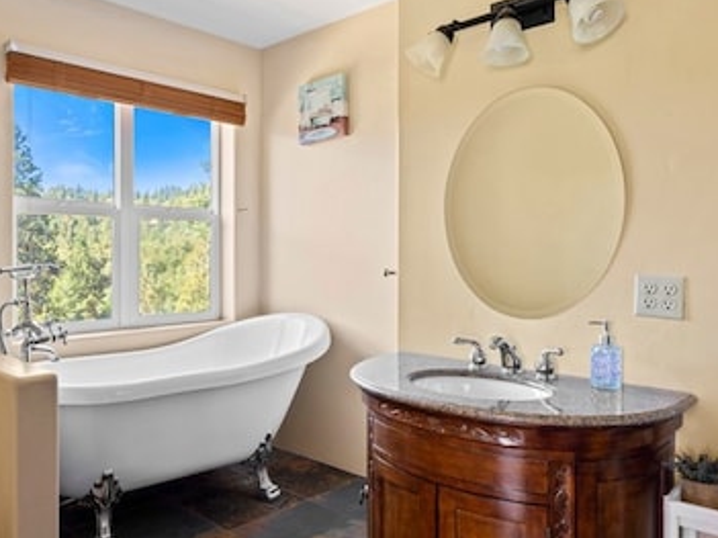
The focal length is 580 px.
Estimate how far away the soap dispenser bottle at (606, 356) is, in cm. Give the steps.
Edges: (606, 320), (606, 391)
True size ≈ 20.4 cm
Size in pixels = 391 - 320 = 71 px
Depth = focal length × true size / size in pixels = 580 × 20.4 / 71 = 166.6 cm
